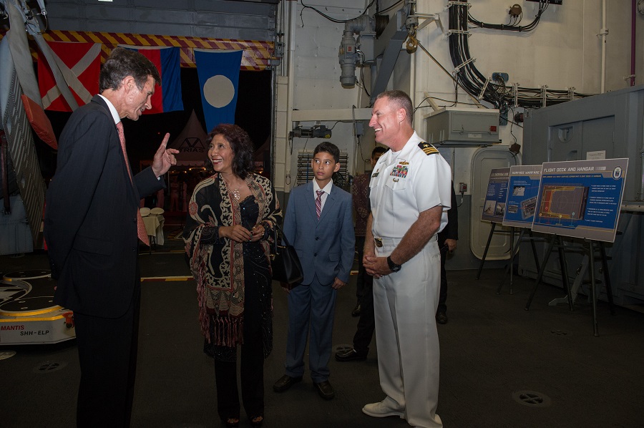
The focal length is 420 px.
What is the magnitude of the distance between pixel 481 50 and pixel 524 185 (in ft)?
9.19

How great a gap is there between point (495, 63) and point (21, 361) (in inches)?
302

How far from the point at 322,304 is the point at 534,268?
4935 mm

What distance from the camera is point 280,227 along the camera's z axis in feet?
8.67

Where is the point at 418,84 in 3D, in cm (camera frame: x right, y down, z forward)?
(163, -219, 707)

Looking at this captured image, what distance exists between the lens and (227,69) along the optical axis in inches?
337

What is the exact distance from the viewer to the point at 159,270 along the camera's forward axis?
720 centimetres

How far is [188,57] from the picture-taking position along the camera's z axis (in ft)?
29.1

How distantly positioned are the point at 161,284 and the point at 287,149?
418 cm

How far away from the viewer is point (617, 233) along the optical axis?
16.6 ft

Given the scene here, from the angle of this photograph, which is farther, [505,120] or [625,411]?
[505,120]

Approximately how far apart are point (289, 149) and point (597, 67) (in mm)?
6051

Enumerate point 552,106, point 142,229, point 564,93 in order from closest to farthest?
point 142,229 → point 552,106 → point 564,93

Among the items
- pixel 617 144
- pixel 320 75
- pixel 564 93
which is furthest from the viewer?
pixel 320 75

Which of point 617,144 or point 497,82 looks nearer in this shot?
point 617,144

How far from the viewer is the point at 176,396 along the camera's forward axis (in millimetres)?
2996

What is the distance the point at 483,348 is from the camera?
3.89 m

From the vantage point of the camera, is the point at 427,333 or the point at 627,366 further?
the point at 627,366

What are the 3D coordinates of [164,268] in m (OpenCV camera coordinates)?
(-2.77, 0.96, 7.38)

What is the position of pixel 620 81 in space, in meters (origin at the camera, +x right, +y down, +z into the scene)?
(5.40, -2.39, 7.59)

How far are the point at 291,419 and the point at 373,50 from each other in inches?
288

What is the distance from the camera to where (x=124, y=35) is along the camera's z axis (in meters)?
8.59

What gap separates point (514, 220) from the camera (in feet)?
19.0
